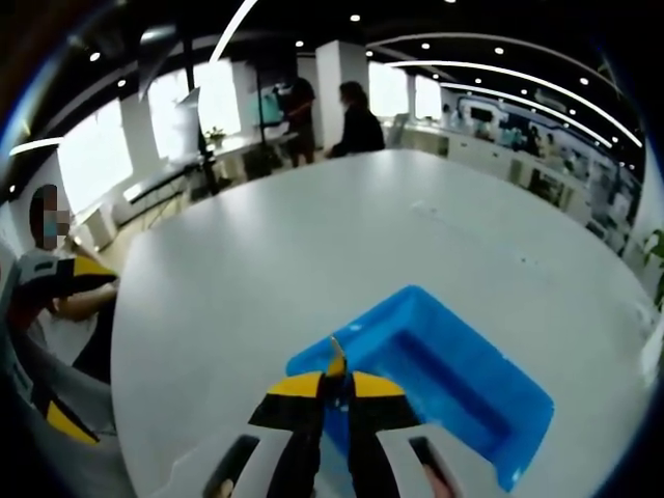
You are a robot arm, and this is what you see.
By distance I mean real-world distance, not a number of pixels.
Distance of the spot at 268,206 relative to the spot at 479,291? Close to 43.0 cm.
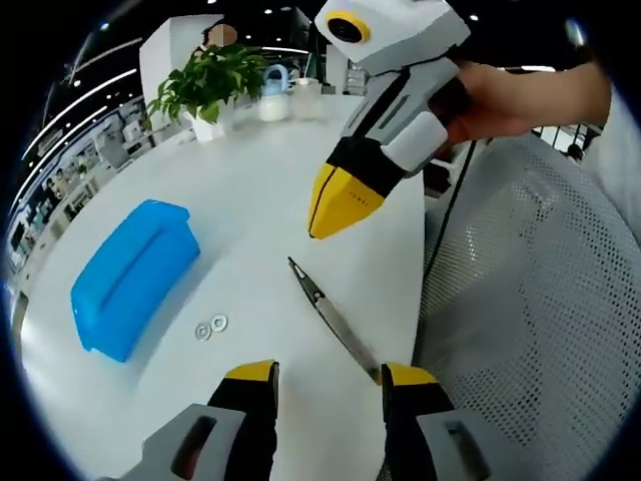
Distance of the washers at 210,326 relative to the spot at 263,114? Close to 68.2 cm.
